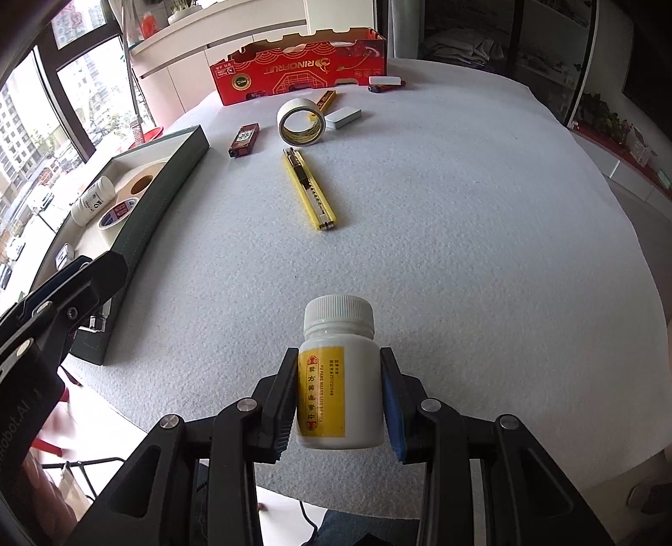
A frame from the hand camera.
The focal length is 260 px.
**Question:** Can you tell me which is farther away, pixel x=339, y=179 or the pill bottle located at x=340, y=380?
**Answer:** Pixel x=339, y=179.

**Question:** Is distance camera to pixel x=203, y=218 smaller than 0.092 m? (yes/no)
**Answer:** No

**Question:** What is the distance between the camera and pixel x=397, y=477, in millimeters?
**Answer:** Approximately 100 mm.

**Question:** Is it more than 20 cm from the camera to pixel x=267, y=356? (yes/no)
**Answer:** No

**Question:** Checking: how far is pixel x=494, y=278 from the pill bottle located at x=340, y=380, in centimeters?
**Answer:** The distance is about 13 cm.

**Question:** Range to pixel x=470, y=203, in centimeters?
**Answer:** About 19 cm.

